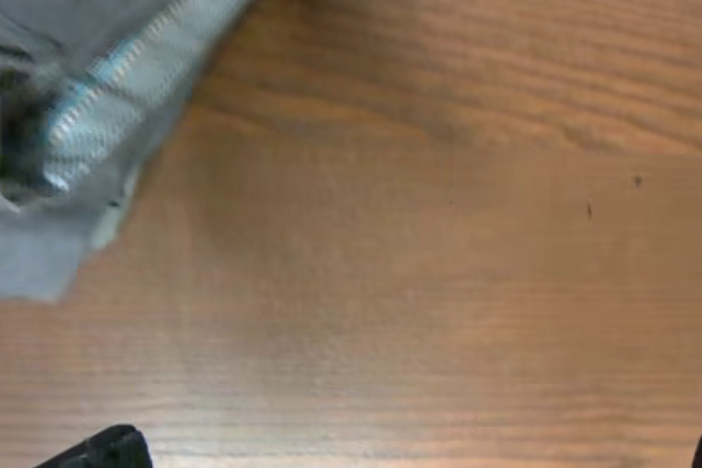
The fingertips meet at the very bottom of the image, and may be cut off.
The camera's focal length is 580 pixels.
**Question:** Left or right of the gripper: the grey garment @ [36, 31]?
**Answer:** left

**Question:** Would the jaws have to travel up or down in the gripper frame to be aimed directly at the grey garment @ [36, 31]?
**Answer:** up

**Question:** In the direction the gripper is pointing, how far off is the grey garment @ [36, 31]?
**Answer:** 12.4 centimetres

